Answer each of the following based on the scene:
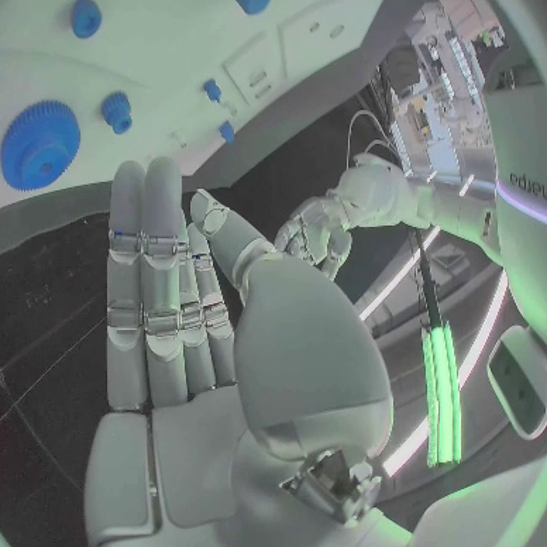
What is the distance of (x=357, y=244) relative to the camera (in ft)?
4.370

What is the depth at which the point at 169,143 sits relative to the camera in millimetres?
199

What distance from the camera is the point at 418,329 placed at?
8.702 feet

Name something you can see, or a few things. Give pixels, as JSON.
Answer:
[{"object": "blue gear", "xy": [38, 145]}]

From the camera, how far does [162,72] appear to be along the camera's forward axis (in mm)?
100

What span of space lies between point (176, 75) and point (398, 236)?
70.88 inches

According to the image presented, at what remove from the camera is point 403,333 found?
2.841m

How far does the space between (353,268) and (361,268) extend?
91 mm

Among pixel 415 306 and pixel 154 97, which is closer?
pixel 154 97

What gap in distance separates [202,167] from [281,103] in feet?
0.647

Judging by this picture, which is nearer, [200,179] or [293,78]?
[293,78]

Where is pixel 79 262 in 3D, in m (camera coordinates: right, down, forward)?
(-0.716, -0.031, 0.472)

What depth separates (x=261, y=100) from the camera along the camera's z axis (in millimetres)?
254

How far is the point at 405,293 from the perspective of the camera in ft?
9.853

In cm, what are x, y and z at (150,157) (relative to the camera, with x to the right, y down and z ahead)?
(-15.2, -11.9, 19.0)

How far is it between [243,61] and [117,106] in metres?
0.126

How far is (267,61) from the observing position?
0.165 m

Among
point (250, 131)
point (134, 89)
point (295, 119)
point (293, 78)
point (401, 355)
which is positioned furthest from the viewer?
point (401, 355)
